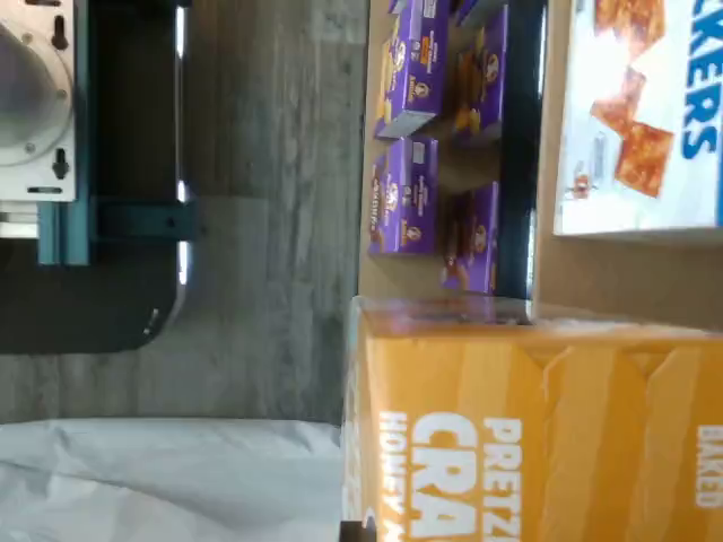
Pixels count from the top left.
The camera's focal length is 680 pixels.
In terms of distance to the camera, between the point at (345, 293) and the point at (702, 168) the larger belongs to the point at (345, 293).
The depth of the point at (552, 63) is 14.6 inches.
The point at (607, 180) and the point at (229, 500) sit about 33.9 inches from each other.
The distance from the camera to the point at (353, 133) comes out to 42.8 inches.
Straight-line distance, the point at (702, 168) to the point at (353, 133): 34.3 inches.
The actual distance between the point at (552, 63) and the point at (345, 293) is close to 29.5 inches.
Out of the point at (607, 180) and the point at (229, 500), the one further from the camera is the point at (229, 500).
